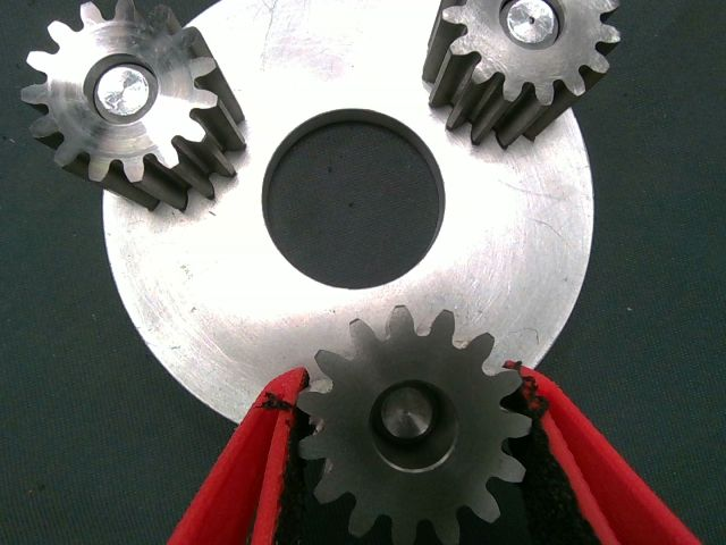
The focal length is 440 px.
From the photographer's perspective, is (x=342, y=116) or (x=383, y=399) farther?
(x=342, y=116)

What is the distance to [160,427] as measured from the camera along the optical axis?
119mm

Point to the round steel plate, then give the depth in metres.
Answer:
(533,260), 0.120 metres

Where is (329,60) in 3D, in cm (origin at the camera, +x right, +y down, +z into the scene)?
(-1.1, -5.8, 12.1)

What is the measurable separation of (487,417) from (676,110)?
0.393 ft

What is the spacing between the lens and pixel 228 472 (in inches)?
2.57

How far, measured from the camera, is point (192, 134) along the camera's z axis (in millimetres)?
92

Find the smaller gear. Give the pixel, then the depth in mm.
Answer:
[411, 418], 85 mm

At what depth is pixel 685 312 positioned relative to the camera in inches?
5.07

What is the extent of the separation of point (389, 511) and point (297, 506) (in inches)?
0.61

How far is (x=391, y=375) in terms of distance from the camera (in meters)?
0.077

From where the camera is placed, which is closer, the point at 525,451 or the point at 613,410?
the point at 525,451

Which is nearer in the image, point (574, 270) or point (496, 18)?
point (496, 18)

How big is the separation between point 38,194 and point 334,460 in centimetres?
11.3

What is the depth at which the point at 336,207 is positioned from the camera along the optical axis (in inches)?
4.92

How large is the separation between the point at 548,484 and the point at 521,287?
0.058 metres

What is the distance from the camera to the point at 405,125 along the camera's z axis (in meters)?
0.121

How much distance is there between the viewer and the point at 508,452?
79 mm

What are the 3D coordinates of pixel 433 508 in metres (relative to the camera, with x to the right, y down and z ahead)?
(0.011, 0.041, 0.074)
